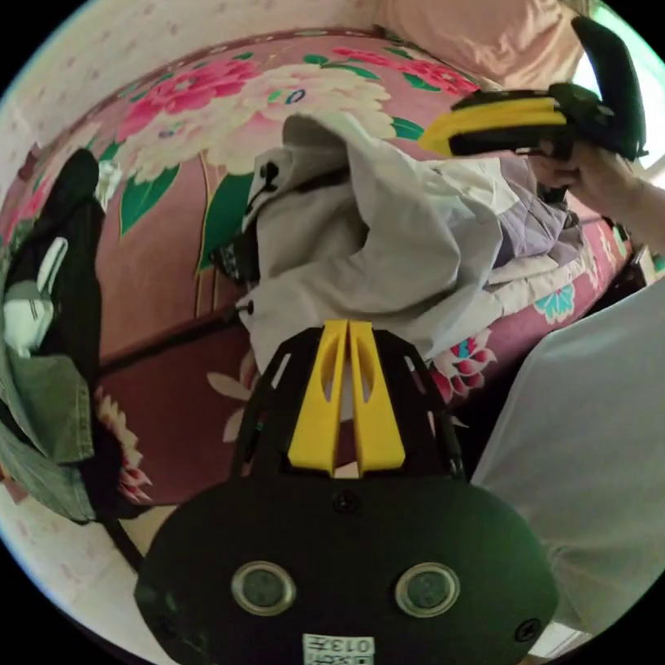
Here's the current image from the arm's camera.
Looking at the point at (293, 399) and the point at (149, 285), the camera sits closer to the point at (293, 399).
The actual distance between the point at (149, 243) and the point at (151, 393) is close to 228 millimeters.
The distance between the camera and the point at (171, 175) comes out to 316 millimeters.
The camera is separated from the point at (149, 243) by 281 millimeters.
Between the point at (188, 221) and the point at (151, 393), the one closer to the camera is the point at (151, 393).
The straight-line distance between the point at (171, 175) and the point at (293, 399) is 500 millimeters.
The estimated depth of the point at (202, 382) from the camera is 250 millimeters.
